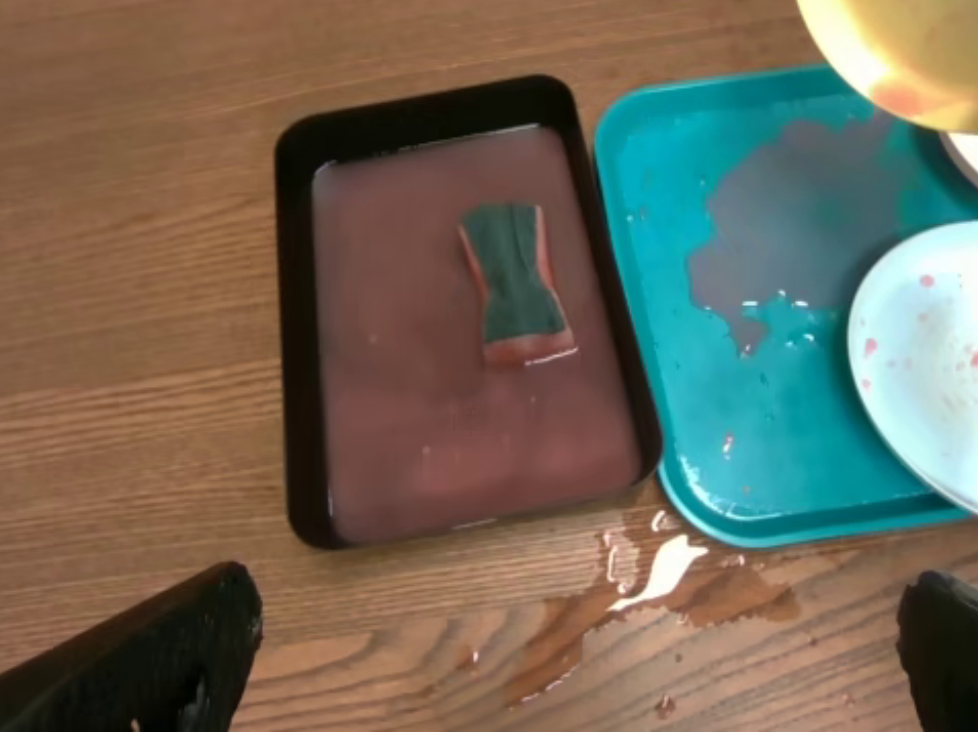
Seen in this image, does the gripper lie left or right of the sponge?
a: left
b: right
b
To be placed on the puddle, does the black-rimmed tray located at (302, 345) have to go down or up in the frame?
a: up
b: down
b
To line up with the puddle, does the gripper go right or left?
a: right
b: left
a
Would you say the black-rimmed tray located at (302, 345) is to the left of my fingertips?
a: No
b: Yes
b
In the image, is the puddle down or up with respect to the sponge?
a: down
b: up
a
